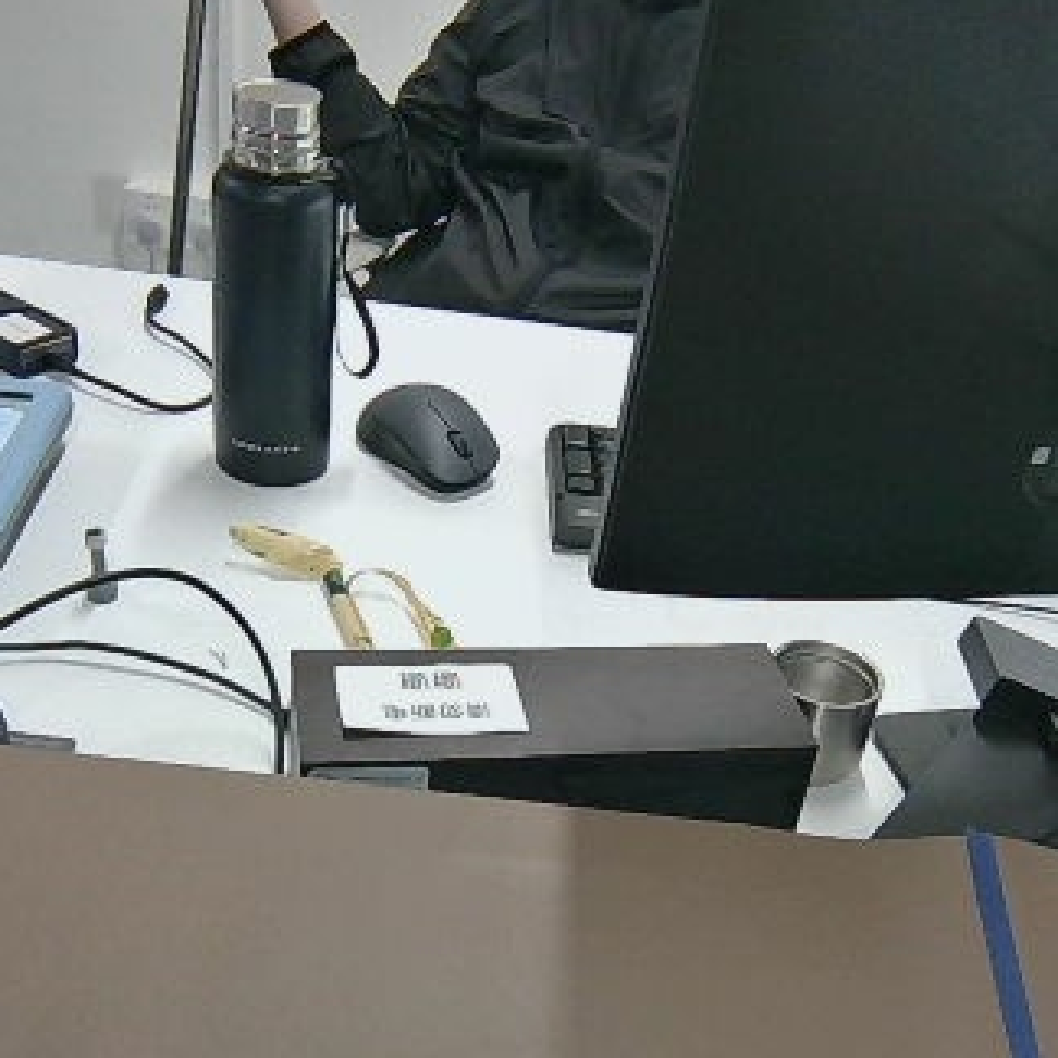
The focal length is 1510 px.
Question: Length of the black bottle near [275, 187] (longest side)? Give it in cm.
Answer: about 22.8 cm

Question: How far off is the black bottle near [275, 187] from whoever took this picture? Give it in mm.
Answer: about 824 mm

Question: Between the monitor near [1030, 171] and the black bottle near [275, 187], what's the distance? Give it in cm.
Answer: about 44.5 cm

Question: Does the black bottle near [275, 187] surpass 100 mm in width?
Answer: no

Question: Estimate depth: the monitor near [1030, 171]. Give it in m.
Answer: about 0.531 m

